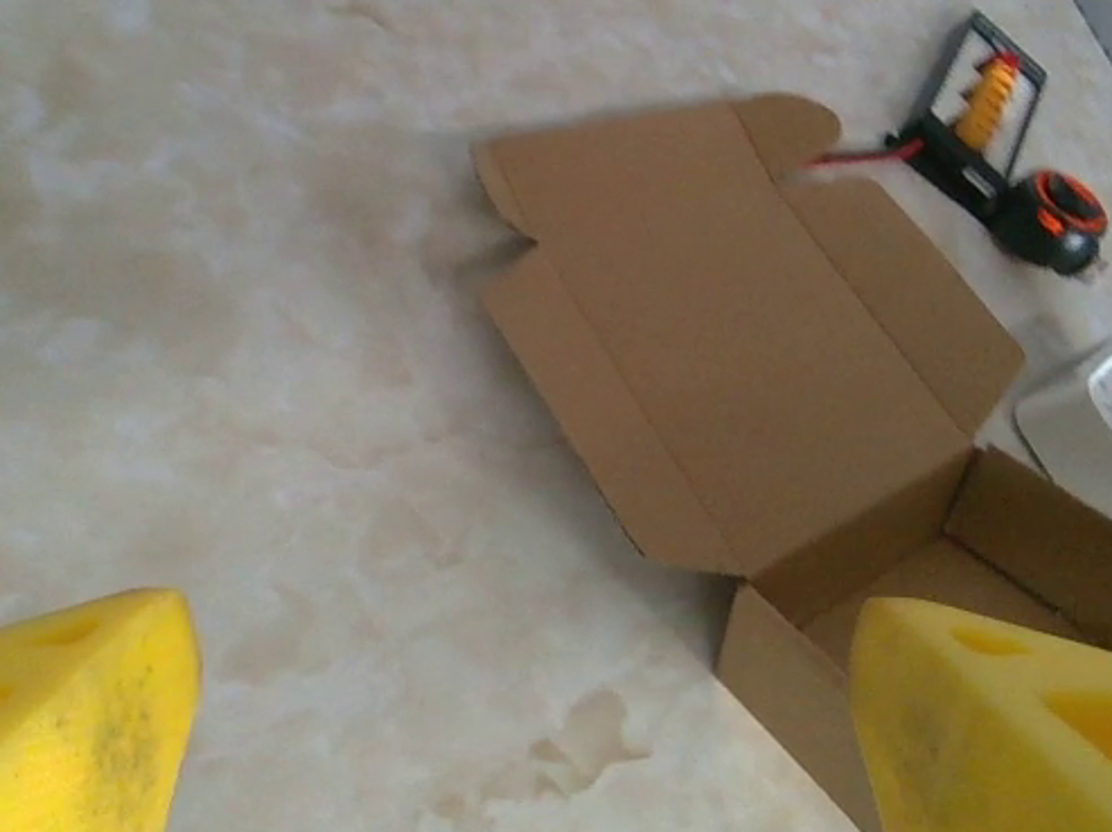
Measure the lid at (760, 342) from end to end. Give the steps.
True span: about 20.3 cm
Edge pixels: (621, 117), (865, 510)
Span in the image = sqrt((865 - 621)^2 + (510 - 117)^2) = 463 px
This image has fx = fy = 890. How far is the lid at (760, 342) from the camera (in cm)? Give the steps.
Distance = focal length * true span / span in the image = 890 * 20.3 / 463 = 39.0 cm
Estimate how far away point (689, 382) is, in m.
0.355
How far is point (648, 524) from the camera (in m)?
0.317
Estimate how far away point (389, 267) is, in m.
0.348
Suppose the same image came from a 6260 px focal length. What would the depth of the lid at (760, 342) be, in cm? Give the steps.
Distance = focal length * true span / span in the image = 6260 * 20.3 / 463 = 274.5 cm
